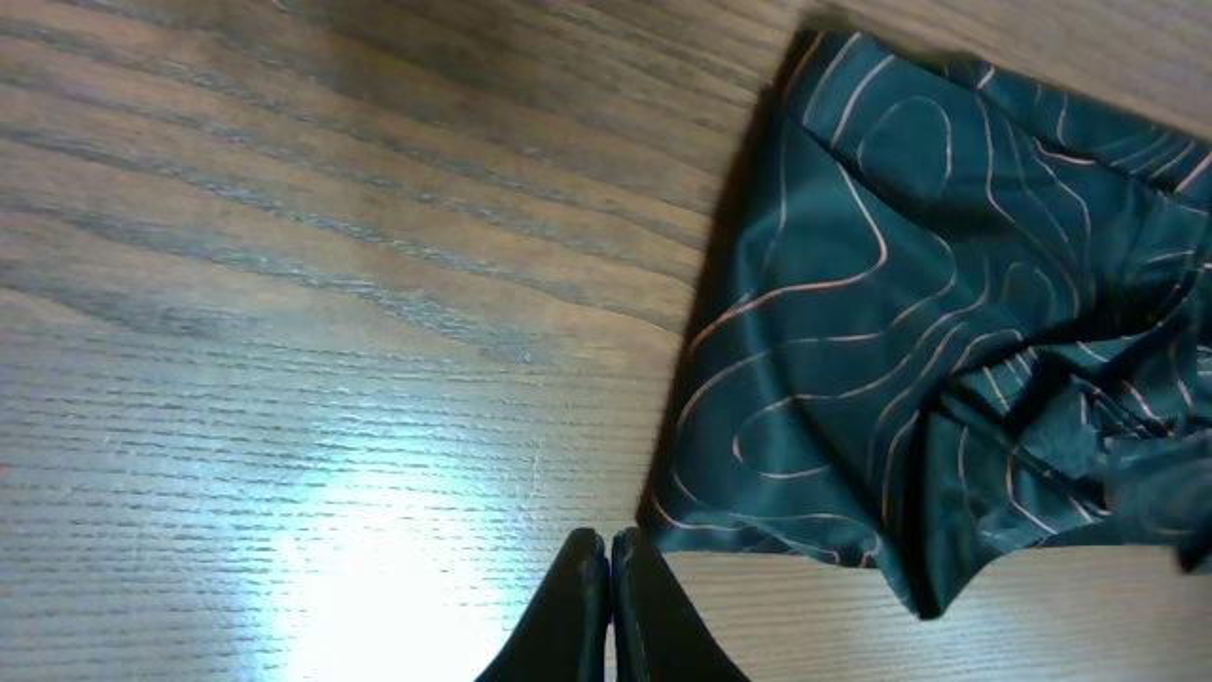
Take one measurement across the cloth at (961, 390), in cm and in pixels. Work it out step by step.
Actual span: about 20.7 cm
Edge pixels: (905, 602), (1042, 86)
Span in the image = sqrt((1042 - 905)^2 + (602 - 86)^2) = 534 px
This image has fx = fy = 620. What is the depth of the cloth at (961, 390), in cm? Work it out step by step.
Depth = focal length * actual span / span in the image = 620 * 20.7 / 534 = 24.0 cm
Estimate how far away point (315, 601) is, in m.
0.176
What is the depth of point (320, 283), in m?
0.157
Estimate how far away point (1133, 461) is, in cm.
29.1
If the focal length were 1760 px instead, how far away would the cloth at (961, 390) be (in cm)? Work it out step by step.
Depth = focal length * actual span / span in the image = 1760 * 20.7 / 534 = 68.2 cm
